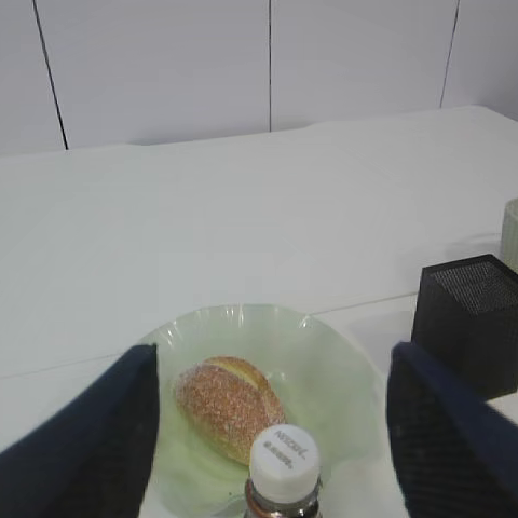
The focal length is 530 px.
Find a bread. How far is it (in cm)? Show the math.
Location: (227, 399)
Edges: (200, 432), (261, 372)
Apparent size = √((261 − 200)² + (432 − 372)²) = 86 px
Physical size ≈ 6.5 cm
Depth = focal length × physical size ÷ apparent size = 530 × 6.5 ÷ 86 = 40.1 cm
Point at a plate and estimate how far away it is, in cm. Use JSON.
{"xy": [328, 385], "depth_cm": 46.0}
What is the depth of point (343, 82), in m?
1.07
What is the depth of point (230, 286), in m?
0.63
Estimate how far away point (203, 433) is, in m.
0.41
